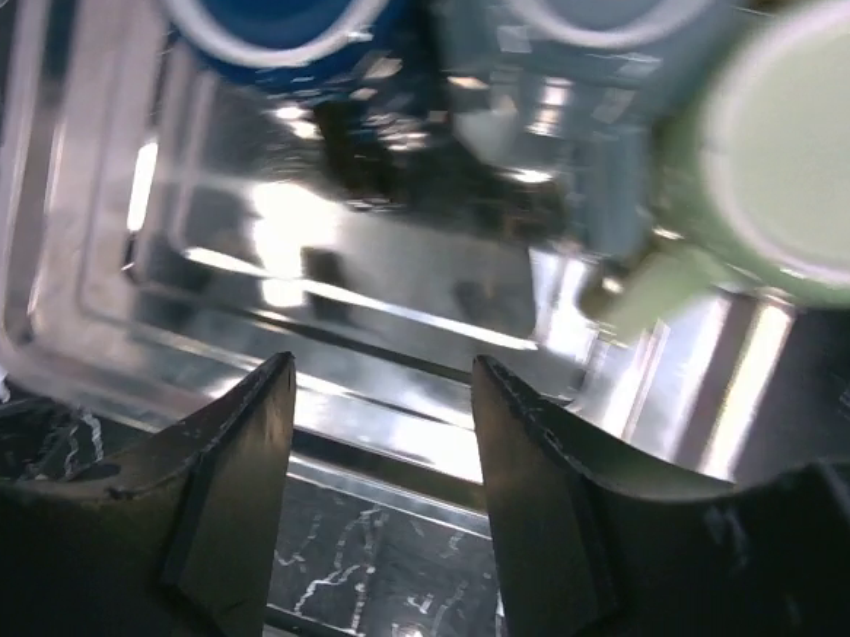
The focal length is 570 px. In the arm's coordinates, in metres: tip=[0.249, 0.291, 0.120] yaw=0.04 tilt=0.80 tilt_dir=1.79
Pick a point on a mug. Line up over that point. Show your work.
Mug: at (754, 159)
Where the gripper would land: (428, 316)
Gap right in the picture ~ 0.094 m
Gap up in the picture ~ 0.053 m
Picture right, in the arm's axes = (cos(yaw), sin(yaw)) = (cos(0.04), sin(0.04)) = (0.999, 0.040)
Picture up, in the arm's axes = (-sin(yaw), cos(yaw)) = (-0.040, 0.999)
Move = gap right * picture right + gap up * picture up = 0.094 * (0.999, 0.040) + 0.053 * (-0.040, 0.999) = (0.092, 0.057) m
Goal = tip + move = (0.249, 0.291) + (0.092, 0.057) = (0.341, 0.348) m
Length of the move = sqrt(0.092**2 + 0.057**2) = 0.108 m
Already lined up (within 0.02 m)? 0.108 >= 0.02, so no
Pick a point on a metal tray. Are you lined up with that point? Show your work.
Metal tray: at (152, 266)
Where the gripper would land: (428, 316)
Gap right in the picture ~ -0.131 m
Gap up in the picture ~ 0.023 m
Picture right, in the arm's axes = (cos(yaw), sin(yaw)) = (cos(0.04), sin(0.04)) = (0.999, 0.040)
Picture up, in the arm's axes = (-sin(yaw), cos(yaw)) = (-0.040, 0.999)
Move = gap right * picture right + gap up * picture up = -0.131 * (0.999, 0.040) + 0.023 * (-0.040, 0.999) = (-0.132, 0.018) m
Goal = tip + move = (0.249, 0.291) + (-0.132, 0.018) = (0.117, 0.309) m
Length of the move = sqrt((-0.132)**2 + 0.018**2) = 0.133 m
Lined up (within 0.02 m)? 0.133 >= 0.02, so no
